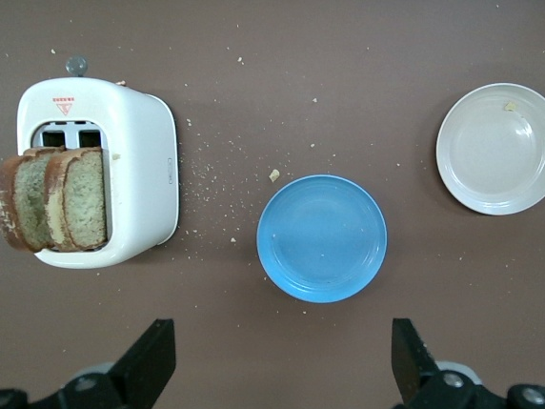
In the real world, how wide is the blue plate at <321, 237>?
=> 200 millimeters.
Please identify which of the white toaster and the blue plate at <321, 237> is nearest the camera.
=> The white toaster.
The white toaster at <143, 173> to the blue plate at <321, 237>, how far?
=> 276 millimeters.
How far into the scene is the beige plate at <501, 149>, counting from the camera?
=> 570 millimeters.
